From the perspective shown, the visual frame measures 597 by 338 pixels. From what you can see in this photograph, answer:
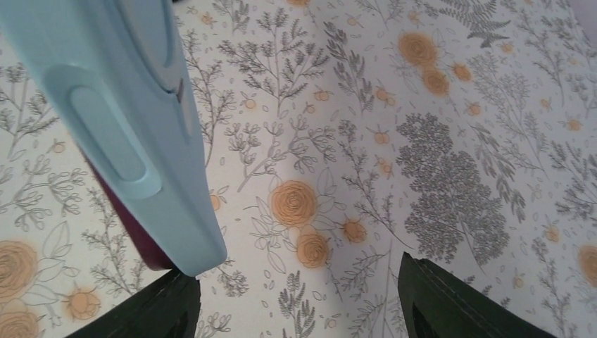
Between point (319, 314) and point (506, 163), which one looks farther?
point (506, 163)

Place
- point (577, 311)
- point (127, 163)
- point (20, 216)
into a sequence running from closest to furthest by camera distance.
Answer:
1. point (127, 163)
2. point (20, 216)
3. point (577, 311)

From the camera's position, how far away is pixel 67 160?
0.741 ft

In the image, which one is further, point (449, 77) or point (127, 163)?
point (449, 77)

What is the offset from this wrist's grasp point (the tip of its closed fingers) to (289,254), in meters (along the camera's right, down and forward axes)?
(-0.010, 0.032, 0.144)

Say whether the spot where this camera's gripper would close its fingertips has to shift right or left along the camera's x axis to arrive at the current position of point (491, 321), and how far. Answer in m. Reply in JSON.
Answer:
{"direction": "right", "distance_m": 0.035}

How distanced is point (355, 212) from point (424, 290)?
0.575 feet

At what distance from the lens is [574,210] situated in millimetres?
309

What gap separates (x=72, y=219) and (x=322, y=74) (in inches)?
9.40

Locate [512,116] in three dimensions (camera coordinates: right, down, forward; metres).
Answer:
(0.234, -0.061, 0.329)

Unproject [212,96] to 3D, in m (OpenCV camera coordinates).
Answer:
(-0.077, -0.065, 0.264)

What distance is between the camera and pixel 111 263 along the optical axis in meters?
0.213

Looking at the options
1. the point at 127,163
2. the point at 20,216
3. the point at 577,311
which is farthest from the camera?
the point at 577,311

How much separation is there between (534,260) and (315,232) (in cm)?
21.5

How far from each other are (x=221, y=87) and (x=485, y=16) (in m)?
0.332

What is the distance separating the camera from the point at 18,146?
0.222 m

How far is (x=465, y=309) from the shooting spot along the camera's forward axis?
64mm

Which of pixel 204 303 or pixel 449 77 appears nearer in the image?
pixel 204 303

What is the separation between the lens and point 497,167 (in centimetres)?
30.5

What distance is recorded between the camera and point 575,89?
361 mm

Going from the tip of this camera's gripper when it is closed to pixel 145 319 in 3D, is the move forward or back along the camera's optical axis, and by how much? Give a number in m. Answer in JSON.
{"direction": "back", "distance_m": 0.030}

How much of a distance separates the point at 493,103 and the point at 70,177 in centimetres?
40.6

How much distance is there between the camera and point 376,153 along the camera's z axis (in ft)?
0.923

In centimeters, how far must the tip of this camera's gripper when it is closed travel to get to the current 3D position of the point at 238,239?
14.9

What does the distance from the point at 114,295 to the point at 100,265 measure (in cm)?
2.3

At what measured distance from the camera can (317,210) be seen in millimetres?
254

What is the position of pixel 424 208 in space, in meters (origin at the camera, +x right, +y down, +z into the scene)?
(0.114, 0.033, 0.275)
